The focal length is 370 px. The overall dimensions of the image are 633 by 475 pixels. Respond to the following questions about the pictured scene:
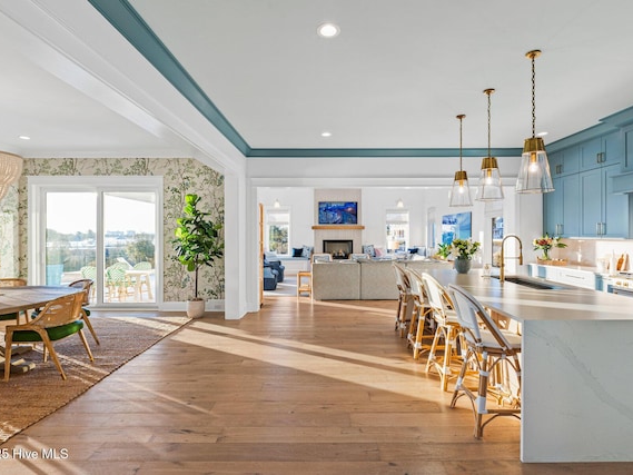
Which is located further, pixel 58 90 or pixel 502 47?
pixel 58 90

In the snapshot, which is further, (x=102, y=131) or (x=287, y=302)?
(x=287, y=302)

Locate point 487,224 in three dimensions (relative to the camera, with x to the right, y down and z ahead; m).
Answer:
(4.19, -0.33, 8.86)

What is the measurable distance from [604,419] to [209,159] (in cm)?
423

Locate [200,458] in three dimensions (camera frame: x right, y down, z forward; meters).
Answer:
(-0.66, 1.26, 2.10)

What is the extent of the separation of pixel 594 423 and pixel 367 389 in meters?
1.50

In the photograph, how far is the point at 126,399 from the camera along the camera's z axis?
286cm

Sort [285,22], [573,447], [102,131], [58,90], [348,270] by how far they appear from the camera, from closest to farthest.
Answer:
[573,447] < [285,22] < [58,90] < [102,131] < [348,270]

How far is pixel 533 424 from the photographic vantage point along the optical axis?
1994mm

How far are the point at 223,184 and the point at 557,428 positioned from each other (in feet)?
17.7

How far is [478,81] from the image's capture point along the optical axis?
3246mm

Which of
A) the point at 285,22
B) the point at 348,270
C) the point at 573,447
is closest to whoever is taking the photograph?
the point at 573,447

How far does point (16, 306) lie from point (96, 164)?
3.58 m

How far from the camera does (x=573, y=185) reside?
5142 mm

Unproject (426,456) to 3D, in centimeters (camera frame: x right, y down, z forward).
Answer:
(63, 126, 209)

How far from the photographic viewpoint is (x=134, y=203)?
6180 millimetres

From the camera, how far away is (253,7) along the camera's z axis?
2.21 metres

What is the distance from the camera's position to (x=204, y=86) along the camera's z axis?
343 cm

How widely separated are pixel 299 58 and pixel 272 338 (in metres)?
3.13

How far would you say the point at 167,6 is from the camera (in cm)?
221

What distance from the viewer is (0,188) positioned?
11.4 feet

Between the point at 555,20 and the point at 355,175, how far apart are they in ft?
12.4

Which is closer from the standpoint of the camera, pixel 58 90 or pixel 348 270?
pixel 58 90
